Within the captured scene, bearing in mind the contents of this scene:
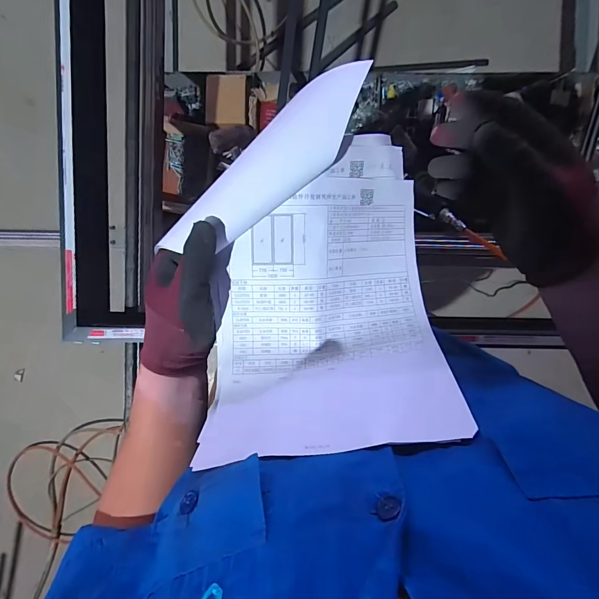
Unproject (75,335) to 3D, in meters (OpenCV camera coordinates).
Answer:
(-0.385, 0.062, 0.628)

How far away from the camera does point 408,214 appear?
388 mm

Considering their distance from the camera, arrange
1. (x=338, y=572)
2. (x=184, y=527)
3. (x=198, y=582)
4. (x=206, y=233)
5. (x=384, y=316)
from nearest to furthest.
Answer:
(x=338, y=572) < (x=198, y=582) < (x=184, y=527) < (x=206, y=233) < (x=384, y=316)

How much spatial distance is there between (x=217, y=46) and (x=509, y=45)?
53.01 inches

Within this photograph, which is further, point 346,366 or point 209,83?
point 209,83

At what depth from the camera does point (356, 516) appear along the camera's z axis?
0.204 m

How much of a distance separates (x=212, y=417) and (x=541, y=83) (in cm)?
102.9

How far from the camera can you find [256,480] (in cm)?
23.2

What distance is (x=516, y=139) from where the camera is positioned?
0.272 metres

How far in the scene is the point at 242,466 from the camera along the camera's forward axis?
24.6 centimetres

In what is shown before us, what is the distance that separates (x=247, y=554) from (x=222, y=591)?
0.065 ft

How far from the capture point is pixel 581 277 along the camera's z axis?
29.8 cm

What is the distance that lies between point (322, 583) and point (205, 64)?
1758 mm

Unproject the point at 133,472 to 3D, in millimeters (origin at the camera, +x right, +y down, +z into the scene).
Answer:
(-164, 171, 361)

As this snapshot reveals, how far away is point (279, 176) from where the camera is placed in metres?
0.345

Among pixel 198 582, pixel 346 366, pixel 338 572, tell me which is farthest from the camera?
pixel 346 366

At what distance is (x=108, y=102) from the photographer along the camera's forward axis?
687 millimetres

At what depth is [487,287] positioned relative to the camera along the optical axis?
1.462 m

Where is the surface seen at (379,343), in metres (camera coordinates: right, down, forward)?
(0.079, 0.043, 0.362)

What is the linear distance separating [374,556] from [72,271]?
640 millimetres

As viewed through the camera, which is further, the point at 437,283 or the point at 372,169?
the point at 437,283

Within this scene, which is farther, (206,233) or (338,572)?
(206,233)

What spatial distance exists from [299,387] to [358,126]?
2.909ft
